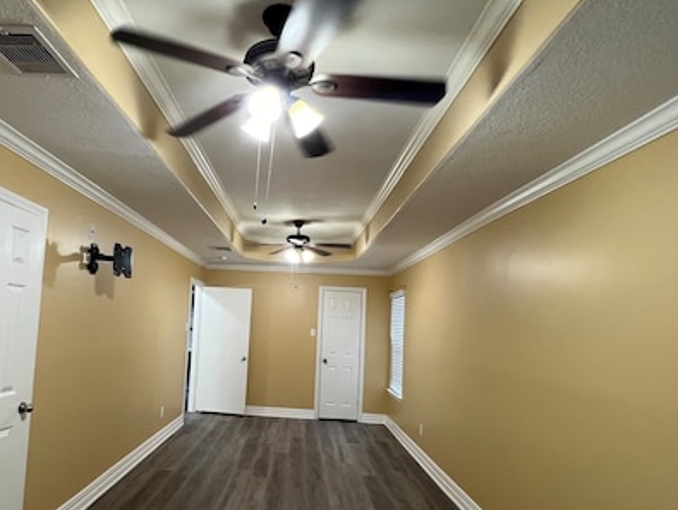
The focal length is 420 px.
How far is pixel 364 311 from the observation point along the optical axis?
666cm

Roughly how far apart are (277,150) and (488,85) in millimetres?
1478

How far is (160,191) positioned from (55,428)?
5.82 feet

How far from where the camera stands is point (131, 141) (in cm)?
214

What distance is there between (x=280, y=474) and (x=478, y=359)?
7.02ft

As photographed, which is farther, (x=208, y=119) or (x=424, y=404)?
(x=424, y=404)

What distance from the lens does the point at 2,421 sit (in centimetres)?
187

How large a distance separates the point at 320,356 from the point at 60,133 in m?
5.09

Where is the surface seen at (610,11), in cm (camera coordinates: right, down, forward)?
(72, -66, 140)

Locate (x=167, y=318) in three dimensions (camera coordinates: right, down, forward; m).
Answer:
(-2.08, 0.77, 4.64)

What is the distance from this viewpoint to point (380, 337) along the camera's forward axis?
6.62 m

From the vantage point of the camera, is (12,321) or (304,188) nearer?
(12,321)

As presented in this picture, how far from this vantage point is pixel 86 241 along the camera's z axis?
2.75 m

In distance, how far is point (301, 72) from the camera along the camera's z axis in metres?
1.72

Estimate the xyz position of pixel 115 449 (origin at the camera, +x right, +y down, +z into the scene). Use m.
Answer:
(-1.97, 1.71, 3.23)

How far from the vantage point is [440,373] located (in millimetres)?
4337

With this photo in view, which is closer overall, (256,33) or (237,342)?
(256,33)

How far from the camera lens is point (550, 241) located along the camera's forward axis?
2.69 meters

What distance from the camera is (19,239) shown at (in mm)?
2037

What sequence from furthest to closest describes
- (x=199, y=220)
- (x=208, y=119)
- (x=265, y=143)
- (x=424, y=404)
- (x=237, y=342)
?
(x=237, y=342)
(x=424, y=404)
(x=199, y=220)
(x=265, y=143)
(x=208, y=119)

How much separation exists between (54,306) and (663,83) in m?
3.11

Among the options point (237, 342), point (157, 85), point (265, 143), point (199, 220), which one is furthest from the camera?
point (237, 342)

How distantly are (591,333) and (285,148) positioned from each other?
2085 millimetres
